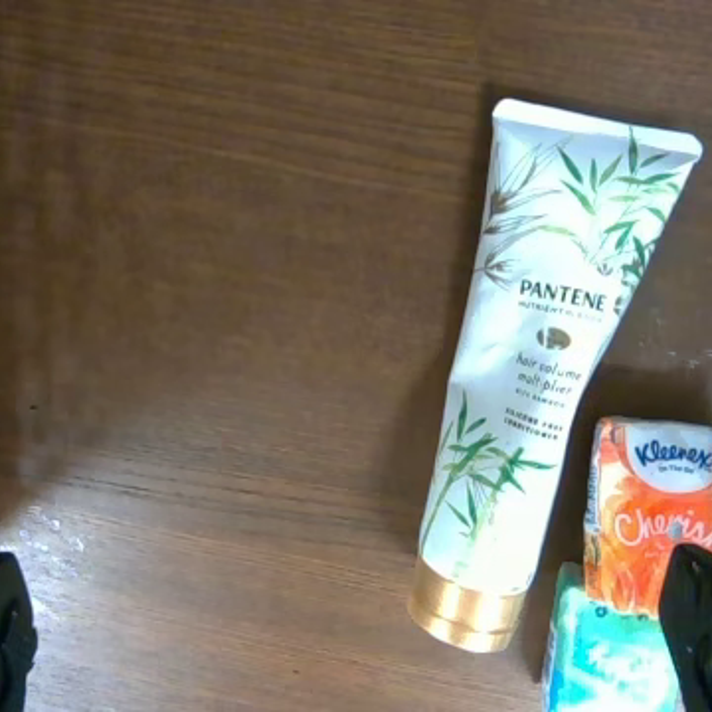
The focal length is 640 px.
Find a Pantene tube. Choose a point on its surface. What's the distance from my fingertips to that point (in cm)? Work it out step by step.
Where the fingertips would meet: pixel (343, 584), depth ≈ 9.5 cm
Pantene tube: pixel (588, 175), depth ≈ 23.4 cm
Ahead = object depth - fingertip depth = 23.4 - 9.5 = 13.9 cm
Right of the fingertips ≈ 8.8 cm
Down from the fingertips ≈ -10.0 cm
Total distance = √(ahead² + right² + down²) = √(13.9² + 8.8² + (-10.0)²) = 19.3 cm
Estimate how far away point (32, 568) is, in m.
0.33
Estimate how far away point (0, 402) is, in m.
0.31
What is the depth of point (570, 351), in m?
0.23
